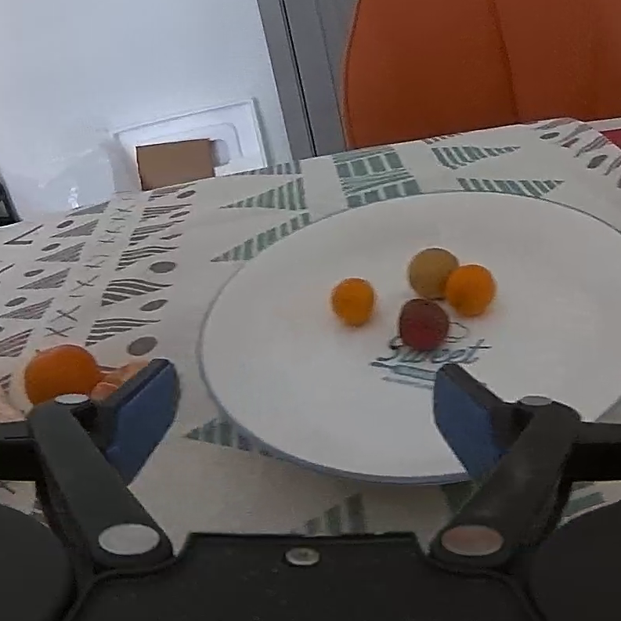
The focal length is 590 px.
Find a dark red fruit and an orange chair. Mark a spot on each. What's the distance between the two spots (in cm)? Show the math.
Dark red fruit: pixel (421, 324), depth ≈ 25.7 cm
Orange chair: pixel (514, 52), depth ≈ 73.6 cm
Offset in the image plane ≈ 37.0 cm
Depth offset = 73.6 - 25.7 = 47.9 cm
Straight-line distance = √(offset in the image plane² + depth offset²) = √(37.0² + 47.9²) = 60.5 cm
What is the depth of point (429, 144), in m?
0.514
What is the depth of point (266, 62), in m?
1.650
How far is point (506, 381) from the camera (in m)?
0.233
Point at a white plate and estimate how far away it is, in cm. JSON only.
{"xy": [561, 256], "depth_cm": 27.3}
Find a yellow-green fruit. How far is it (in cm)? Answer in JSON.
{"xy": [431, 269], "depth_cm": 29.0}
